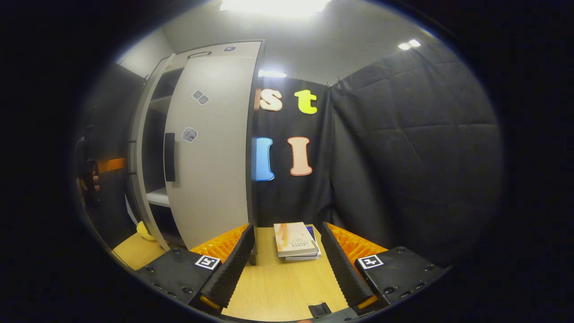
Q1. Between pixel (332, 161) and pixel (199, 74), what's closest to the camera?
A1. pixel (199, 74)

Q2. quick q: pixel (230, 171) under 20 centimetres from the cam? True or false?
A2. False.

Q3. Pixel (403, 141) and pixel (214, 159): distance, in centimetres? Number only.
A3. 83.4

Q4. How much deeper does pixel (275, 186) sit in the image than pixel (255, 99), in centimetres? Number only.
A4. 59.4

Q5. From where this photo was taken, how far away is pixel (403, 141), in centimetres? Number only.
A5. 55.2

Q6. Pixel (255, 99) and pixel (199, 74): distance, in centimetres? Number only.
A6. 21.4

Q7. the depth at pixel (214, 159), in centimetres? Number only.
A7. 34.7

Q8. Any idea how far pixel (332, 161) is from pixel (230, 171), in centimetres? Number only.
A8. 88.6

